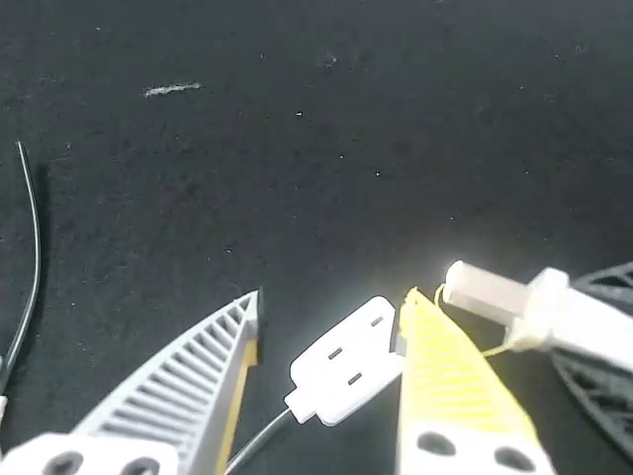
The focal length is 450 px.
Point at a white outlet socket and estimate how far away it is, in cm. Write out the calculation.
Position in the image: (346, 361)
Edges: (290, 410), (391, 332)
Span in the image = √((391 − 290)² + (410 − 332)²) = 128 px
Actual span ≈ 4.9 cm
Depth = focal length × actual span ÷ span in the image = 450 × 4.9 ÷ 128 = 17.2 cm
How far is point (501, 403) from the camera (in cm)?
8.0
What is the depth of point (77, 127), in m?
0.261
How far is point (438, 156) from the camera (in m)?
0.257
